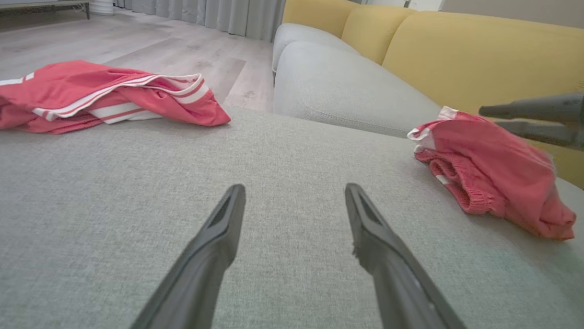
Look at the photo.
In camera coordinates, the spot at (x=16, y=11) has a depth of 191.8 centimeters.
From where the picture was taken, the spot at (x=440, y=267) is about 20.1 centimeters away.
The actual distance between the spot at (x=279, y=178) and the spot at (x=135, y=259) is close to 13.6 centimeters.
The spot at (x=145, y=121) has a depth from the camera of 29.4 centimeters.
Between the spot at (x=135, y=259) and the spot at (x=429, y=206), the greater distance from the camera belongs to the spot at (x=429, y=206).
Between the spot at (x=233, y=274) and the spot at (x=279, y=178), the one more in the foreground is the spot at (x=233, y=274).
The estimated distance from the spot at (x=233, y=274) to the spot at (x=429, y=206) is 21.0 centimeters.
